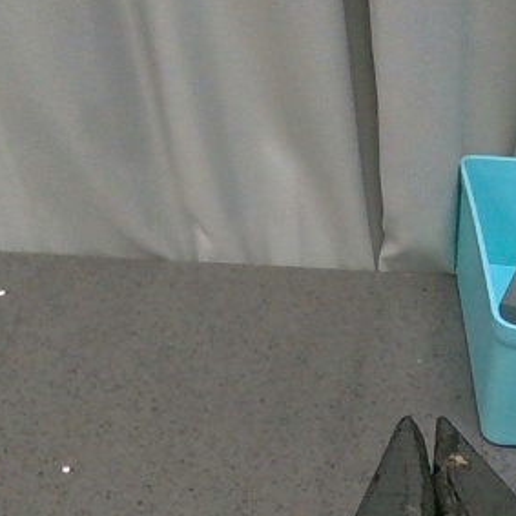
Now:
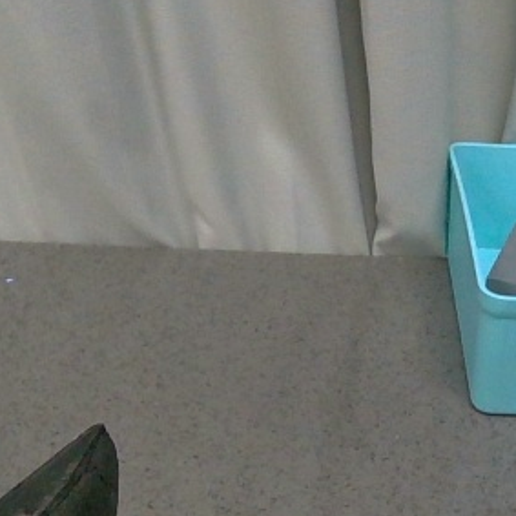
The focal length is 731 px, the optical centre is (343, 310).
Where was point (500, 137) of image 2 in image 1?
[513, 149]
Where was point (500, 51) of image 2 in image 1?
[515, 61]
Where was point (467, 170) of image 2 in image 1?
[479, 184]
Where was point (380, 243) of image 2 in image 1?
[386, 258]
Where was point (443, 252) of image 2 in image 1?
[452, 269]
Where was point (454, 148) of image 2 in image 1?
[466, 161]
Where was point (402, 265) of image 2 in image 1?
[408, 281]
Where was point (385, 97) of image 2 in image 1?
[394, 108]
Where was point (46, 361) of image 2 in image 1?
[36, 382]
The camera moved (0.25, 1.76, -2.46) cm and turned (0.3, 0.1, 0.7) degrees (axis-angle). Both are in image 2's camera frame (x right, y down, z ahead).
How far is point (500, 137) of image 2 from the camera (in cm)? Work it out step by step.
Same point in image 1: (513, 149)
Lens distortion: small
Without the rotation = (513, 149) rotated by (-0.3, -0.1, -0.7) degrees = (510, 151)
Parallax in y = 151 - 137 = 14 px
Pixels from centre = 151 - 310 = -159 px
Depth = (focal length * move down - pixels from centre * move ahead) / parallax = (731 * 1.76 - (-159) * (-2.46)) / 14 = (1286.56 - 391.14) / 14 = 895.42 / 14 = 64.0 cm
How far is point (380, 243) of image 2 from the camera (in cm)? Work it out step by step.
Same point in image 1: (386, 258)
Lens distortion: small
Without the rotation = (386, 258) rotated by (-0.3, -0.1, -0.7) degrees = (384, 261)
Parallax in y = 261 - 243 = 18 px
Pixels from centre = 261 - 310 = -49 px
Depth = (focal length * move down - pixels from centre * move ahead) / parallax = (731 * 1.76 - (-49) * (-2.46)) / 18 = (1286.56 - 120.54) / 18 = 1166.02 / 18 = 64.8 cm
